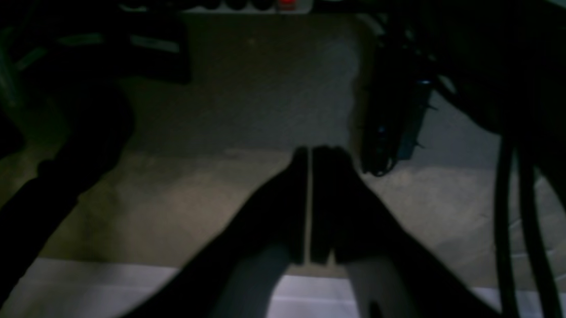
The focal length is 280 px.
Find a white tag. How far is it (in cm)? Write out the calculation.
Location: (145, 42)
Edge pixels: (130, 39), (179, 48)
Size in pixels = √((179 - 130)² + (48 - 39)²) = 50 px
True size ≈ 9.1 cm
Depth = focal length · true size / size in pixels = 280 · 9.1 / 50 = 51.0 cm
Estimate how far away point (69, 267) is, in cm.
102.2
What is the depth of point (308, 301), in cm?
94.2
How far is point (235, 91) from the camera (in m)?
0.633
